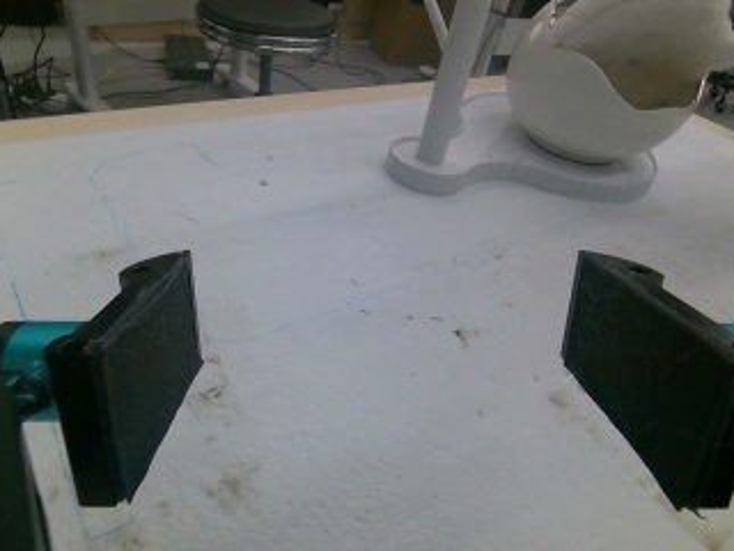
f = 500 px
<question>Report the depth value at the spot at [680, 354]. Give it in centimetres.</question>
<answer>7.8</answer>
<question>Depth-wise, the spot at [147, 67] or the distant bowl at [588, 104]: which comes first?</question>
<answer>distant bowl at [588, 104]</answer>
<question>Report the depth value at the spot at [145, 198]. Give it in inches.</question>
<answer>10.9</answer>
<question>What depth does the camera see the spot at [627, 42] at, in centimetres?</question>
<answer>32.8</answer>
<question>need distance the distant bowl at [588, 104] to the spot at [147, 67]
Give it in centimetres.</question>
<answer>209.4</answer>
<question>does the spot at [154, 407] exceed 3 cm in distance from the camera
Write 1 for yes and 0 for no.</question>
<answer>1</answer>
